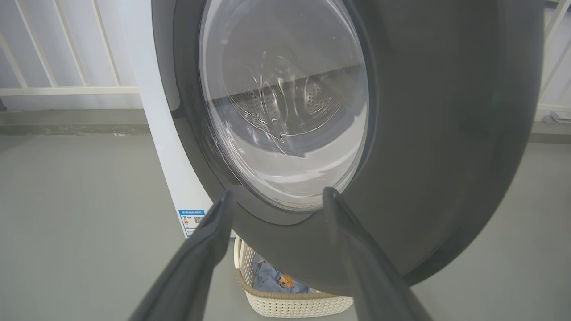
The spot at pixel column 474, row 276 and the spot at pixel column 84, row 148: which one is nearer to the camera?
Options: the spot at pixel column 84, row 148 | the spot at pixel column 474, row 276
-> the spot at pixel column 474, row 276
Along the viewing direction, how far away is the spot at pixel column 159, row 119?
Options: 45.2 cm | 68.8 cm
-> 45.2 cm
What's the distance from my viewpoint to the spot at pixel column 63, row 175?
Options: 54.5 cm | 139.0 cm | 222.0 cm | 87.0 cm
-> 87.0 cm
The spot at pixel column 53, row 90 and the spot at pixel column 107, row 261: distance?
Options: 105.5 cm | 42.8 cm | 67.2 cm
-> 105.5 cm
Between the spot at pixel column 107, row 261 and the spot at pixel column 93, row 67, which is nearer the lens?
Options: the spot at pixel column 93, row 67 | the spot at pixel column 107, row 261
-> the spot at pixel column 107, row 261
